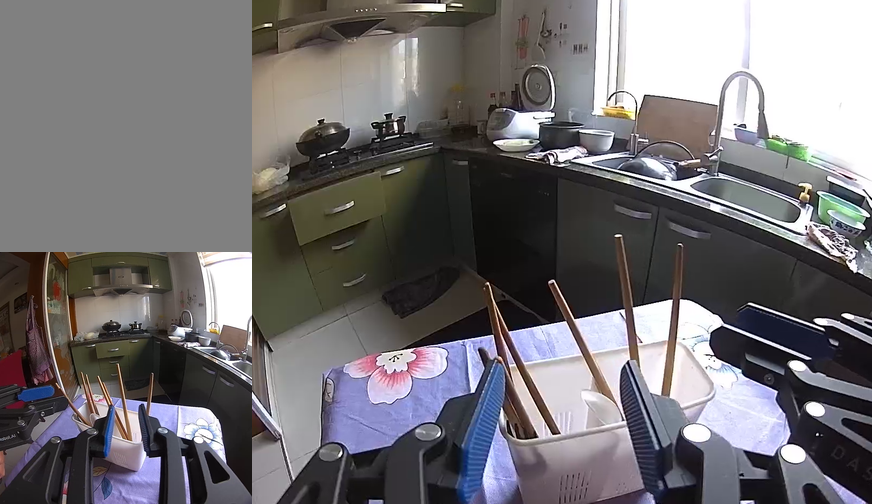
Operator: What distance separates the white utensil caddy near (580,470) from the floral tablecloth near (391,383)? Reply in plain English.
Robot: Going straight from the white utensil caddy near (580,470) to the floral tablecloth near (391,383) covers 30.0 cm.
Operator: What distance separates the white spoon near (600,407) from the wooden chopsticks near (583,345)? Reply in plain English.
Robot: Going straight from the white spoon near (600,407) to the wooden chopsticks near (583,345) covers 4.4 cm.
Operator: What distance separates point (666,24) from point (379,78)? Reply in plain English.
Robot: Going straight from point (666,24) to point (379,78) covers 170.2 cm.
